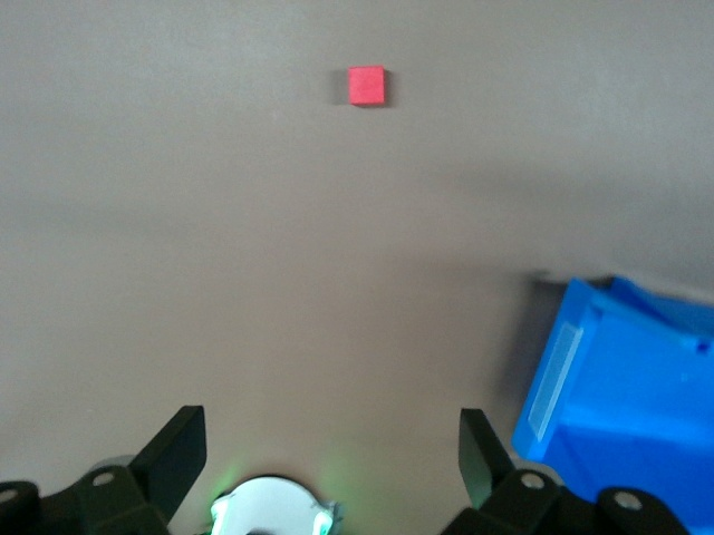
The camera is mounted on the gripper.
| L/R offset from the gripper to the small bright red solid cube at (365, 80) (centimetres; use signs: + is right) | 1.5 |
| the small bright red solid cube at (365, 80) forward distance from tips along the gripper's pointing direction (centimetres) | 28.5 |
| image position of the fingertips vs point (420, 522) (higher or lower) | higher |
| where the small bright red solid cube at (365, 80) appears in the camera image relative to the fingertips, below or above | above |
